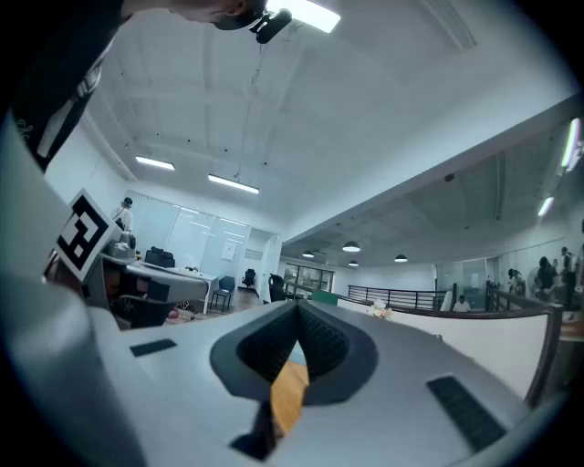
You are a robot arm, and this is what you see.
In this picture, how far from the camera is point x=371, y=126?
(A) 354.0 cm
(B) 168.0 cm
B

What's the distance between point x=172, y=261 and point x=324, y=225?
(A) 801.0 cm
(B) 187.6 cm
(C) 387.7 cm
C

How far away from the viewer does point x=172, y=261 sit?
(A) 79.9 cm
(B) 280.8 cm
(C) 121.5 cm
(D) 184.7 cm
B

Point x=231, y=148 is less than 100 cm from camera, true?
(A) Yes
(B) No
B

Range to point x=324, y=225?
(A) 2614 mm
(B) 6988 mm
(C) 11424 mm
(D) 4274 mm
A

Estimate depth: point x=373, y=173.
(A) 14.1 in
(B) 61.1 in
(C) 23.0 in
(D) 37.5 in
B

